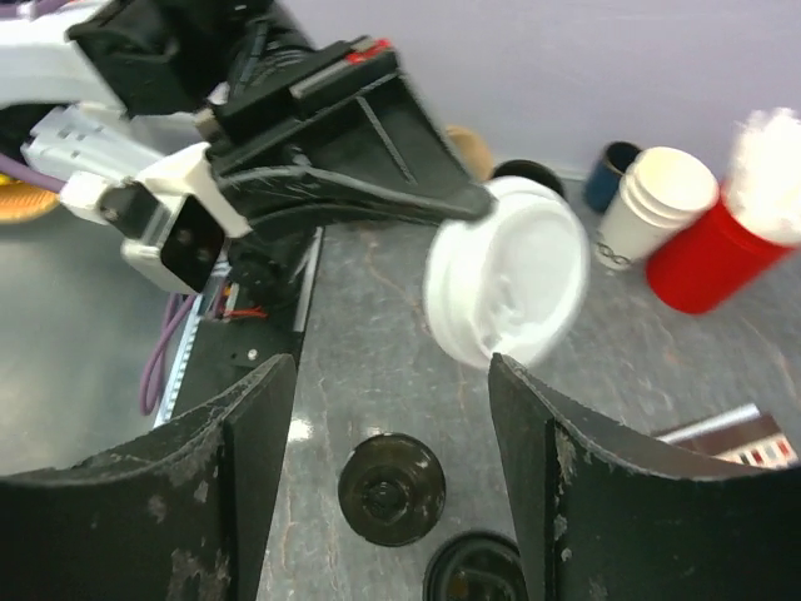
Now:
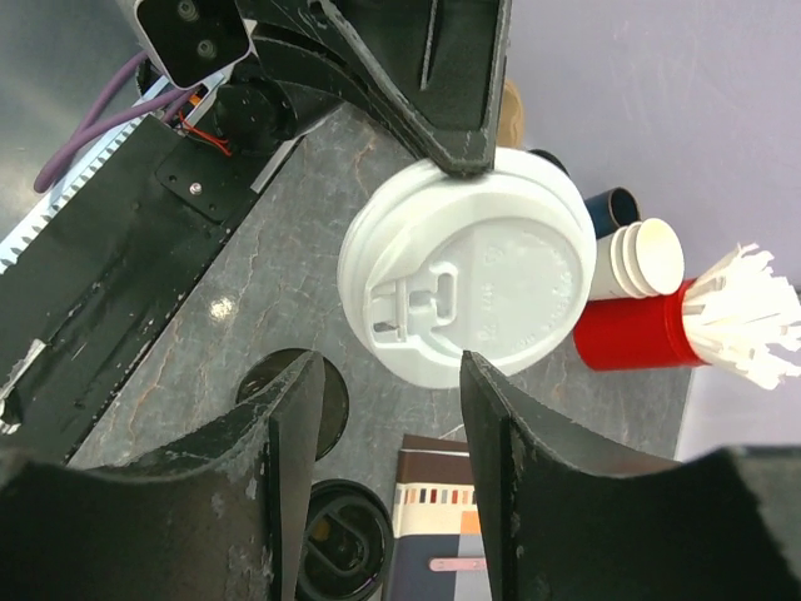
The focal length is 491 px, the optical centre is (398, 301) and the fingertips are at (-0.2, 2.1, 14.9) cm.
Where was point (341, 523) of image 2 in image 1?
[474, 573]
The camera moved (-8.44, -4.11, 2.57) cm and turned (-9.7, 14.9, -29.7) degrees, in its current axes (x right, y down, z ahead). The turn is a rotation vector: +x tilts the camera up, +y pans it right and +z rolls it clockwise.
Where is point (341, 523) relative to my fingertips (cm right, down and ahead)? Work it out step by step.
In image 1: (474, 573)
Lens distortion: small
Corrected for the turn = (474, 573) rotated by (9.7, -14.9, 29.7) degrees = (232, 451)
Shift in x = 232 - 341 = -109 px
Pixels from centre = 232 - 398 = -166 px
Depth = (focal length × move right - pixels from centre × move ahead) / shift = (491 × (-8.44) - (-166) × 2.57) / (-109) = (-4144.04 - (-426.62)) / (-109) = -3717.42 / (-109) = 34.1 cm
Right of the camera = (x - centre x) × depth / focal length = (341 - 398) × 34.1 / 491 = -4.0 cm
Down from the camera = (y - centre y) × depth / focal length = (523 - 301) × 34.1 / 491 = 15.4 cm
Offset = (right, down, depth) - fingertips = (-4.0, 15.4, 34.1) - (-0.2, 2.1, 14.9) = (-3.8, 13.3, 19.2) cm
Between the fingers? no
